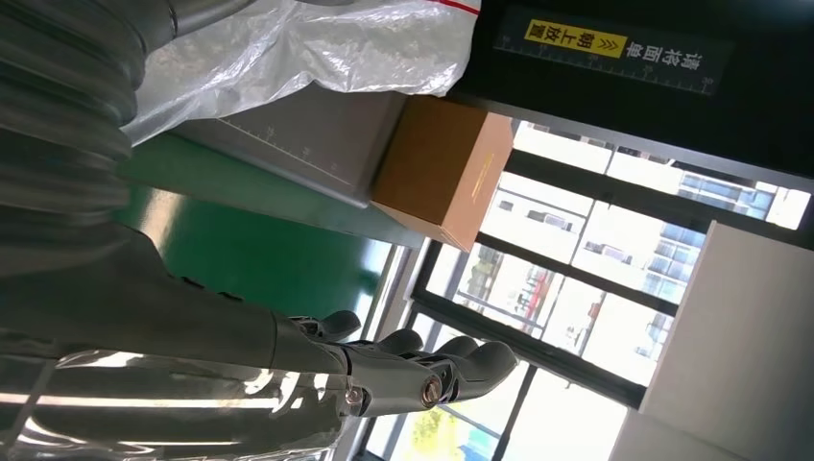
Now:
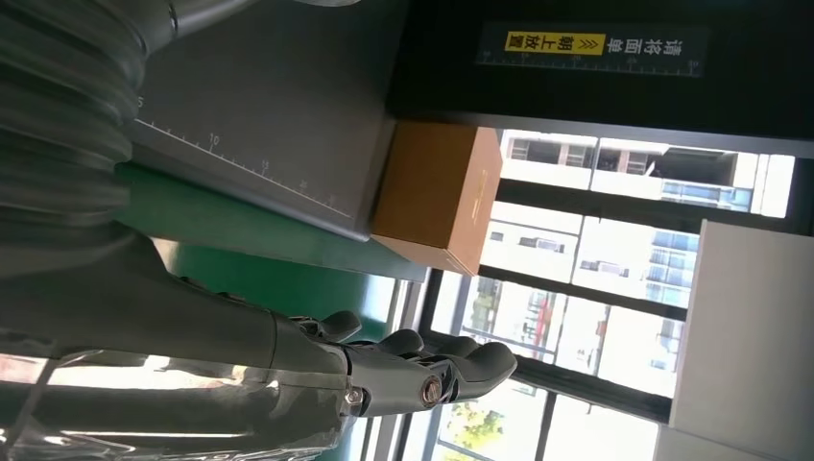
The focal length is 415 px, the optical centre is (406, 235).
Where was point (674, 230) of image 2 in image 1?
[682, 227]
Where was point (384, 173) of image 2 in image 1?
[390, 144]
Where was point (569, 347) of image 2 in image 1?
[559, 324]
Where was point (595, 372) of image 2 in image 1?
[581, 350]
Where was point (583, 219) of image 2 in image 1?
[593, 202]
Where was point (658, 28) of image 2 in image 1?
[681, 38]
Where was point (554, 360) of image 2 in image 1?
[541, 335]
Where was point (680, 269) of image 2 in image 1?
[682, 263]
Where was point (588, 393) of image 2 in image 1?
[569, 371]
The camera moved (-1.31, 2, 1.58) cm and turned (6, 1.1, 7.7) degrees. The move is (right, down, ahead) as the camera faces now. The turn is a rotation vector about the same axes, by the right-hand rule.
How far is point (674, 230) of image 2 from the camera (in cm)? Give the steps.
Same point in image 1: (682, 227)
Lens distortion: small
With the camera's turn undone = (682, 227) rotated by (-6, -1.1, -7.7) degrees = (670, 234)
Shift in x = 670 - 674 = -4 px, too small to triangulate
Depth ≈ 289.6 cm
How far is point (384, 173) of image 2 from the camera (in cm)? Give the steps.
Same point in image 1: (390, 144)
Lens distortion: small
With the camera's turn undone = (390, 144) rotated by (-6, -1.1, -7.7) degrees = (373, 192)
Shift in y = 192 - 173 = 19 px
Pixels from centre = 192 - 235 = -43 px
Depth = (focal length * move down - pixels from centre * move ahead) / shift = (415 * 2 - (-43) * 1.58) / 19 = (830 - (-67.94)) / 19 = 897.94 / 19 = 47.3 cm
